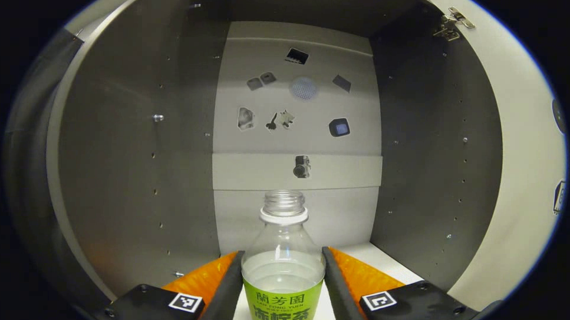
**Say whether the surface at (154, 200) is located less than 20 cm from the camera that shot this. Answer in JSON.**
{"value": true}

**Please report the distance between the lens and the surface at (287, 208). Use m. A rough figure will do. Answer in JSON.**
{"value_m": 0.11}

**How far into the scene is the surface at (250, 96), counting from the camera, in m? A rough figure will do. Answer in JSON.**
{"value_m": 0.35}

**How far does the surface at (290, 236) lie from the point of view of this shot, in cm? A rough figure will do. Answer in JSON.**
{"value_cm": 11}

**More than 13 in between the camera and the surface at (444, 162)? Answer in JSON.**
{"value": false}

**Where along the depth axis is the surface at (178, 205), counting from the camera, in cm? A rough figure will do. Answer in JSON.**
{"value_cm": 18}

